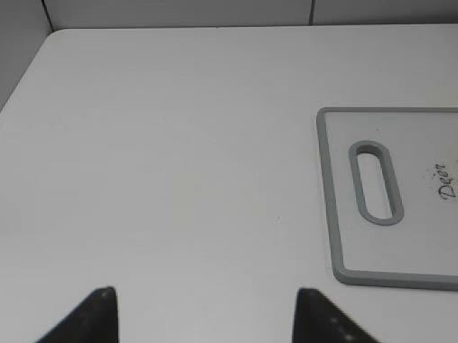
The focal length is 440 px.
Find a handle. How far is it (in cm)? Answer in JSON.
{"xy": [366, 146], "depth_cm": 47.4}
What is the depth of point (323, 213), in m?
0.428
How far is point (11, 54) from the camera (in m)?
0.594
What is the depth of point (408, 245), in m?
0.392
